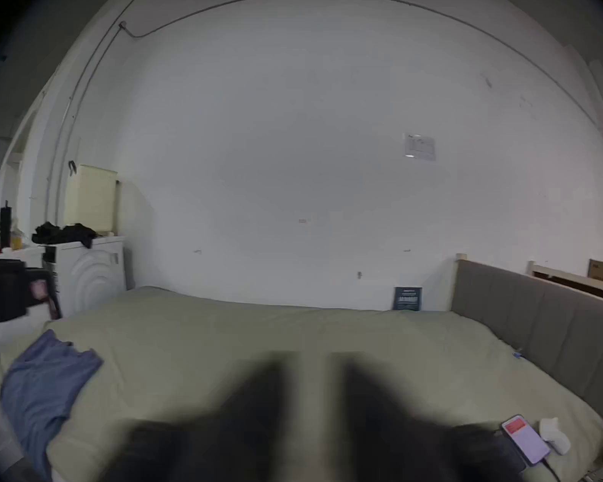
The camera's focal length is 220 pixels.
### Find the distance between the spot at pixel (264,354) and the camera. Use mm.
I'd say 625 millimetres.

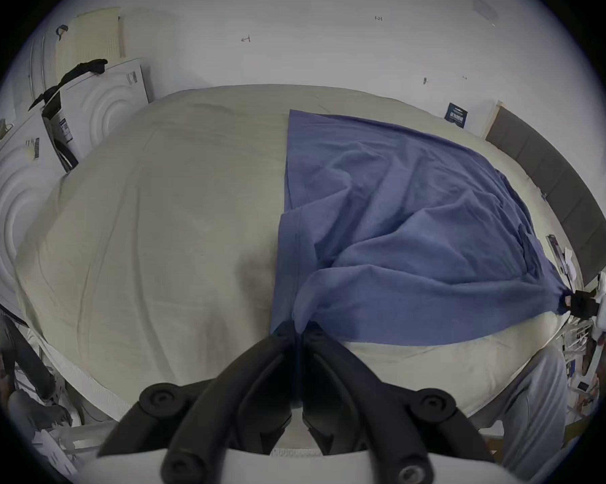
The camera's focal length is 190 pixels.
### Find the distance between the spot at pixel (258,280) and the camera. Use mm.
I'd say 148 millimetres.

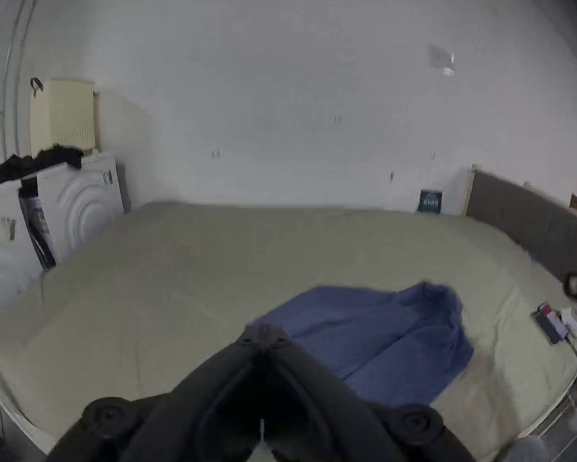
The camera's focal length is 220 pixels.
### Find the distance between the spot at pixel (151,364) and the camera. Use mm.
I'd say 290 millimetres.

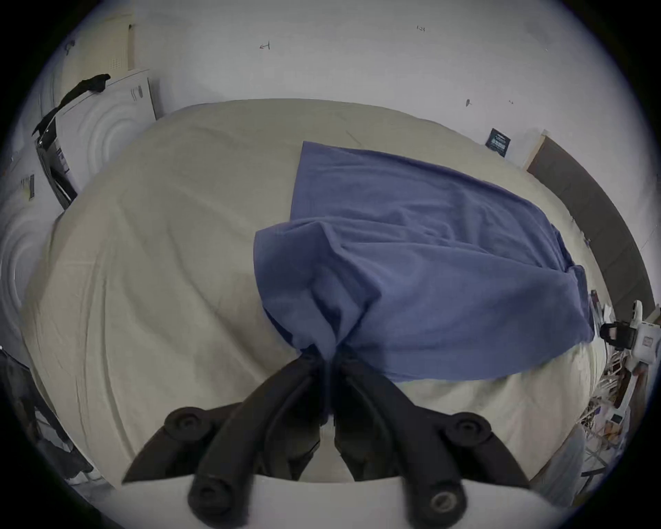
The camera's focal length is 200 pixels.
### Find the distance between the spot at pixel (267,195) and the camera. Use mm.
I'd say 197 millimetres.

